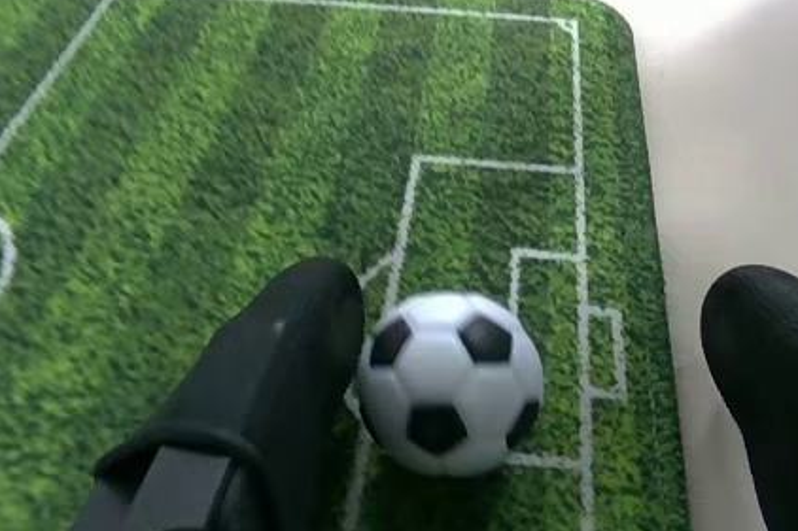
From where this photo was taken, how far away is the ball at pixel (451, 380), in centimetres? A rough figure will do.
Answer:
9 cm
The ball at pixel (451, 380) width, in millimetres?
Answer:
24 mm
